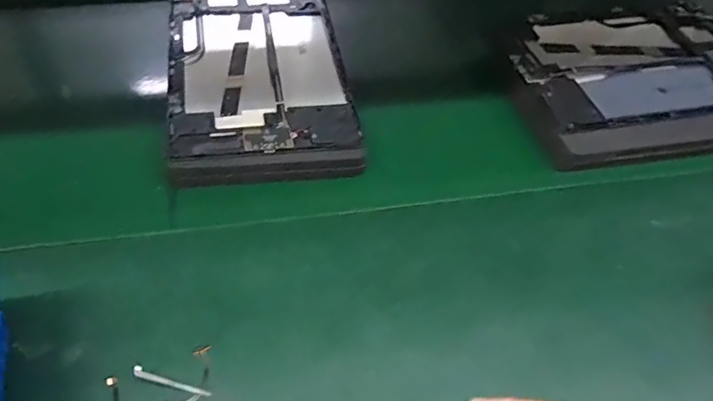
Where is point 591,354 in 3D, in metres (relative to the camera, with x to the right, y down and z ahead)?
(0.152, 0.101, 0.367)

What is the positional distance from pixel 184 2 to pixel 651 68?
451mm

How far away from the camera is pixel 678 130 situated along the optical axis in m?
0.477

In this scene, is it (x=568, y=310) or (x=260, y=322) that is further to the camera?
(x=568, y=310)

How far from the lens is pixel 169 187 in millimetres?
376

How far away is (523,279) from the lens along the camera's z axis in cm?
38.8

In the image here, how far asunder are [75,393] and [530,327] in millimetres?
294

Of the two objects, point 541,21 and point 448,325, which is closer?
point 448,325

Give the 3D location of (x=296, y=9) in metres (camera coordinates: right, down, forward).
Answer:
(-0.061, -0.193, 0.504)

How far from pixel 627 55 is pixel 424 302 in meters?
0.338

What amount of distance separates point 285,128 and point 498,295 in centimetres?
19.9

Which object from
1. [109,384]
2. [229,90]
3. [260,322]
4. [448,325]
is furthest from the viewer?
[229,90]

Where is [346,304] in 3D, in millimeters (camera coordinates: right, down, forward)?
(-9, 70, 348)

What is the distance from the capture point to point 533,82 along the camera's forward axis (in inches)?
18.88

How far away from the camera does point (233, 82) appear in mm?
425

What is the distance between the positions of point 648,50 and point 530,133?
183mm

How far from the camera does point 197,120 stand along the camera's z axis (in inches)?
15.50

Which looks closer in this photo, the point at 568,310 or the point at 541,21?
the point at 568,310

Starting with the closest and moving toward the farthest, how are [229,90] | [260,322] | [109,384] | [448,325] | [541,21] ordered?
[109,384] < [260,322] < [448,325] < [229,90] < [541,21]

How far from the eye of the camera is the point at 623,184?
1.440ft

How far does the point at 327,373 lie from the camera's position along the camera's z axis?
1.067 ft

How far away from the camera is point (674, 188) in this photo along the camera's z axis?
0.447m

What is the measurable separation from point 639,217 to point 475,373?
0.190 metres
